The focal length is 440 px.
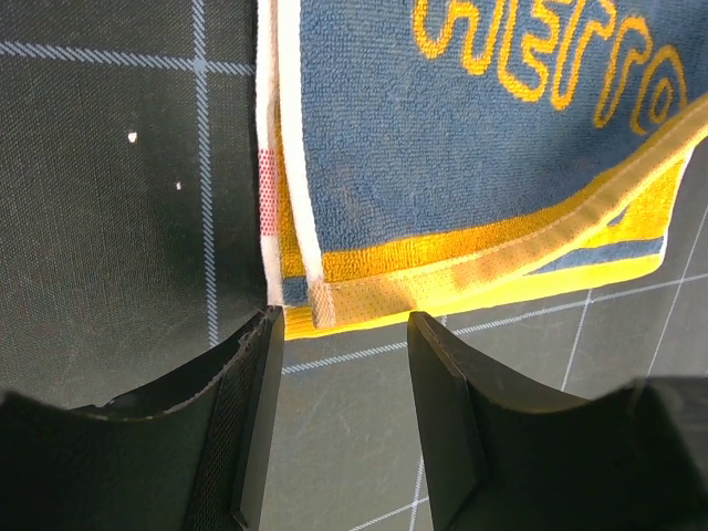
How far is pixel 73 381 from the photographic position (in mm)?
136

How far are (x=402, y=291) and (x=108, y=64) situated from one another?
0.376ft

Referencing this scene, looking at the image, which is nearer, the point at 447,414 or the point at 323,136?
the point at 447,414

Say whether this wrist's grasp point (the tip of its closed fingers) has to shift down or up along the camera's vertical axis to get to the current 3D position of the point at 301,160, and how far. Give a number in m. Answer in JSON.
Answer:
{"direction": "up", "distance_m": 0.051}

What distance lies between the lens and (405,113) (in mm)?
146

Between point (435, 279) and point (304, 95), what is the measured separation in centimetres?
8.3

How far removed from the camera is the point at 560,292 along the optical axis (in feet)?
0.766

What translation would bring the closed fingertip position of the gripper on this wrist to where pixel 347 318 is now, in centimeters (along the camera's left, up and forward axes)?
(-0.1, 0.1, 0.4)

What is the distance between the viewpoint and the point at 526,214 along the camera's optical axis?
189 millimetres

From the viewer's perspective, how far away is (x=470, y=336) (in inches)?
8.57

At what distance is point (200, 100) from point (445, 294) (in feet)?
0.361

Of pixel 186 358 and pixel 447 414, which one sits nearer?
pixel 447 414

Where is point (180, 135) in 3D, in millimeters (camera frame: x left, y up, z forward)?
(51, 39, 128)

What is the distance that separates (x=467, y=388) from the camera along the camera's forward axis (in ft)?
0.269

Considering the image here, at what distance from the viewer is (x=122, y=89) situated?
11.7 cm

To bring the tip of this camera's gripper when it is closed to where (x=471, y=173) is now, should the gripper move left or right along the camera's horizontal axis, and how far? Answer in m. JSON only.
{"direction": "right", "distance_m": 0.049}

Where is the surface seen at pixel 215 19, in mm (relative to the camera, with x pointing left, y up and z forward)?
(40, 70, 121)

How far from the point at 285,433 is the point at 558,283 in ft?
0.517

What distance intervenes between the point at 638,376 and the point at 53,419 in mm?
377

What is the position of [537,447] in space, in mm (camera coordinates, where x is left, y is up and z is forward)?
(-21, -21, 50)

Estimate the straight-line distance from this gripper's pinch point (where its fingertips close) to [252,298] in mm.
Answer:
35

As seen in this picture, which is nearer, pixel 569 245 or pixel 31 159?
pixel 31 159

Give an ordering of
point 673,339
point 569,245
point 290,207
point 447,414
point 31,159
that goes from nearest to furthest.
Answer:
point 447,414, point 31,159, point 290,207, point 569,245, point 673,339

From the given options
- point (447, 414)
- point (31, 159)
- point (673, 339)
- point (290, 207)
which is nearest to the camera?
point (447, 414)

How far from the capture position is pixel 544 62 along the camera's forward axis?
16.8cm

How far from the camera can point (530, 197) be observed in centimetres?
18.8

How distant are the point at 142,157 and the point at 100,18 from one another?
35mm
